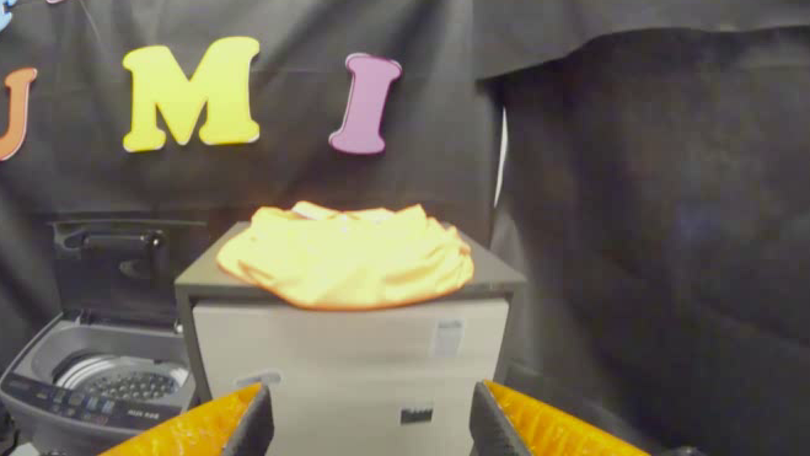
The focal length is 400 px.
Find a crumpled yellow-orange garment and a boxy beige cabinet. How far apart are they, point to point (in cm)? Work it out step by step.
Crumpled yellow-orange garment: at (348, 255), depth ≈ 41.6 cm
Boxy beige cabinet: at (354, 427), depth ≈ 46.2 cm
Gap across the image ≈ 26.5 cm
Depth gap = 46.2 − 41.6 = 4.6 cm
Straight-line distance = √(gap across the image² + depth gap²) = √(26.5² + 4.6²) = 26.9 cm
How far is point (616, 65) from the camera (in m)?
0.523
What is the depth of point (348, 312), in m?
0.407
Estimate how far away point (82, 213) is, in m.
0.860
